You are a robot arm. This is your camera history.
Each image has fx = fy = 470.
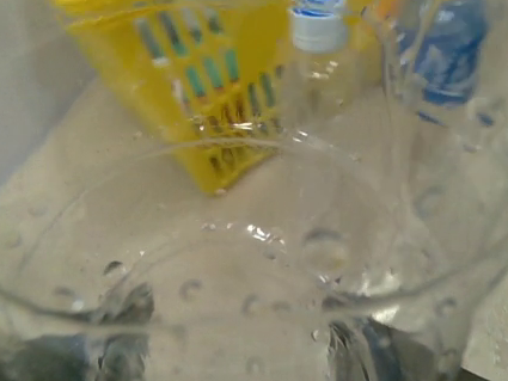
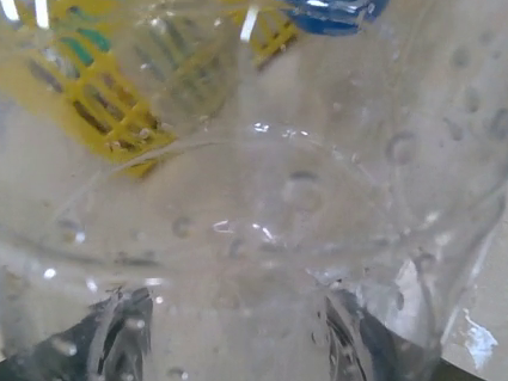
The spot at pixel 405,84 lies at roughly 35.9 centimetres from the camera.
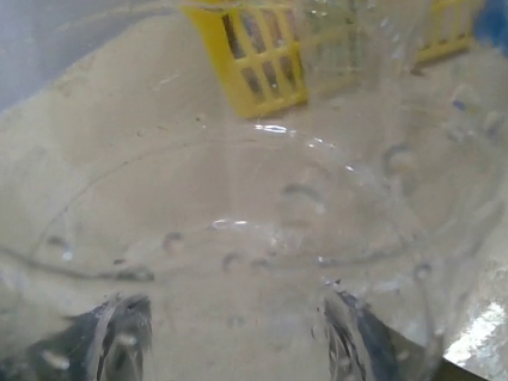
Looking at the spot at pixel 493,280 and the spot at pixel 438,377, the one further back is the spot at pixel 493,280.
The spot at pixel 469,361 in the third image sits 24.9 centimetres from the camera.
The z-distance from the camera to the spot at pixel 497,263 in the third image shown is 28.2 centimetres.
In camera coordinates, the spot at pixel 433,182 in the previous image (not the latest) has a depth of 32.5 centimetres.
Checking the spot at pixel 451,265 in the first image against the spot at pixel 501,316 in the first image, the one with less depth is the spot at pixel 501,316 in the first image.
